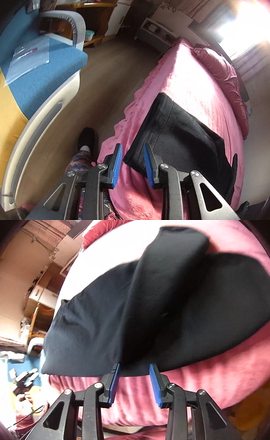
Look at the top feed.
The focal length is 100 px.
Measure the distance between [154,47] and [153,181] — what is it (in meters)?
1.586

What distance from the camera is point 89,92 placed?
0.663m

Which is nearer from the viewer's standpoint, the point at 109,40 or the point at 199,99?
the point at 199,99

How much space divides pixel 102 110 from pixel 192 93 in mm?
527

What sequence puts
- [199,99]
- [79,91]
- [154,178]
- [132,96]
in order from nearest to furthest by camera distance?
[154,178], [199,99], [79,91], [132,96]

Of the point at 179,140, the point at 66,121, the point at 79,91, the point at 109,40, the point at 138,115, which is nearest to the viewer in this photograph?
the point at 179,140

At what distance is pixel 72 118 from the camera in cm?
55.2

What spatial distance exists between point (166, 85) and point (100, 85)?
547 mm

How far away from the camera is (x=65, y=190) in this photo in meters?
0.046

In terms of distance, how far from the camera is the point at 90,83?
693mm

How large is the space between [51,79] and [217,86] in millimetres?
1168

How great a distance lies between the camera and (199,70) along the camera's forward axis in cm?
58.6

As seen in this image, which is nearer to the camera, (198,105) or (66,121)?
(198,105)

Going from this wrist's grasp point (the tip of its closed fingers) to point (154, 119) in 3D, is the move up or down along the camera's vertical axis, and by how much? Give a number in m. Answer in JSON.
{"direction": "up", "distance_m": 0.031}

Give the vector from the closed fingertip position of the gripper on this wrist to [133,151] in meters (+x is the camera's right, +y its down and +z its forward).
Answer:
(0.002, 0.022, 0.043)

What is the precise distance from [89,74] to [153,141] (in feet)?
2.475

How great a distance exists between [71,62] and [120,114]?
0.462m

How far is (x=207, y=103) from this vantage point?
0.395 meters

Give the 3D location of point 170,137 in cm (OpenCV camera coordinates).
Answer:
(8.4, 4.2, 22.2)

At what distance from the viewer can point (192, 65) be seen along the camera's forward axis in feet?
1.794

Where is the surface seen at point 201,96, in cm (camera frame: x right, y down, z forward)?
(31.6, -9.9, 39.5)

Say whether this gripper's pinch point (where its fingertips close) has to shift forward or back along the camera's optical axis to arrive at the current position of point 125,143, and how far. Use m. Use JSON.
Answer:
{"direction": "forward", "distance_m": 0.125}

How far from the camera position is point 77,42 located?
346 mm

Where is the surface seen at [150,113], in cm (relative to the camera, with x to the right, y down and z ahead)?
(4.0, -1.0, 23.4)

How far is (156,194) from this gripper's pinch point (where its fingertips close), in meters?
0.119

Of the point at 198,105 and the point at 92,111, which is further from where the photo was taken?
the point at 92,111

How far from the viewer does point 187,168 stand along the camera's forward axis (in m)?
0.207
